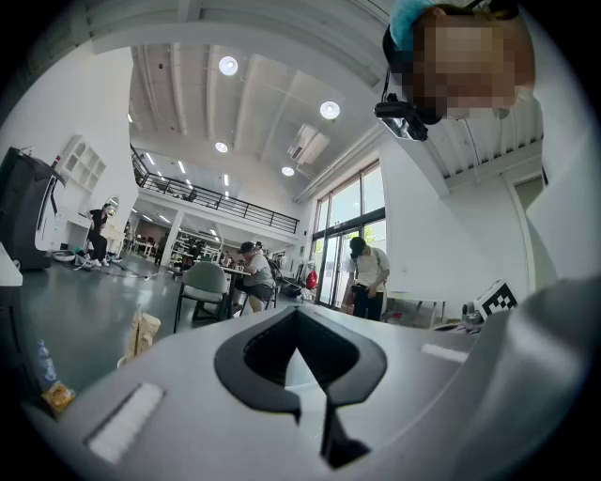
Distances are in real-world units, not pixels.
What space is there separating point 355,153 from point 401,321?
467.1 centimetres

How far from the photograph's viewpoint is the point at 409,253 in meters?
2.148

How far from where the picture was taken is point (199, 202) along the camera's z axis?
19.543ft

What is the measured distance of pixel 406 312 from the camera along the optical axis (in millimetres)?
1720

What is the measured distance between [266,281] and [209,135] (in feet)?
24.560

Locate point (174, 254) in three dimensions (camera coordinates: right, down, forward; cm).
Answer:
(-503.1, 68.7, 480.4)

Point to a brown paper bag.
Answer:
(143, 333)

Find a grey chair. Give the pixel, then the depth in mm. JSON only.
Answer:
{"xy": [205, 286], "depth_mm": 1143}

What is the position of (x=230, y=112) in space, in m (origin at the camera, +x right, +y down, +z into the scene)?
(-2.648, -5.092, 4.334)

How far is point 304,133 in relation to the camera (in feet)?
13.469

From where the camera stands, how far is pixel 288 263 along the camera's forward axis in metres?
7.035

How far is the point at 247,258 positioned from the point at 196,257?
2976mm

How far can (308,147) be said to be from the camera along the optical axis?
180.31 inches

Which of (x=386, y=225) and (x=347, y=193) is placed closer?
(x=386, y=225)

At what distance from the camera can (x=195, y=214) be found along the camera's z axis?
16.855 ft

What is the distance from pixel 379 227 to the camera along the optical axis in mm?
3267

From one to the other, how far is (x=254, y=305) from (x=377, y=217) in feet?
11.053

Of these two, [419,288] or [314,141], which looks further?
[314,141]

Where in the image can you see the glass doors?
(331, 270)

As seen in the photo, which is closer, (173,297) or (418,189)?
(173,297)
